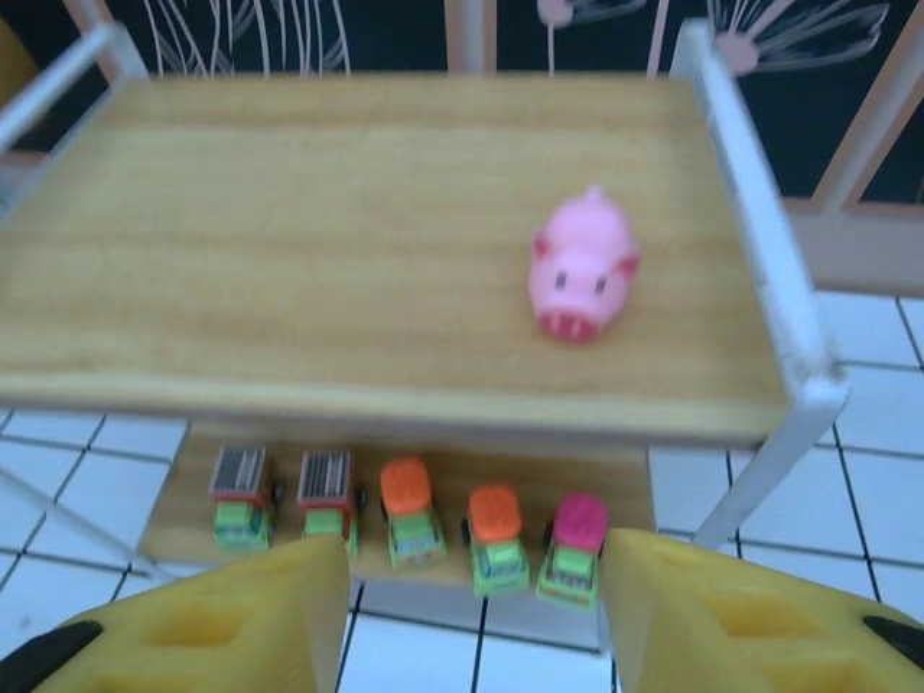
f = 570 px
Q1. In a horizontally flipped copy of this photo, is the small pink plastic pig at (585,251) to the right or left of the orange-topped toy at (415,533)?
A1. Left

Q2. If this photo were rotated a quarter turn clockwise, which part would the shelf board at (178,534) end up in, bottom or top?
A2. Top

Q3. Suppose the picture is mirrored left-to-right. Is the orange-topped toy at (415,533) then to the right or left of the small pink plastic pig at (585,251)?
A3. Right

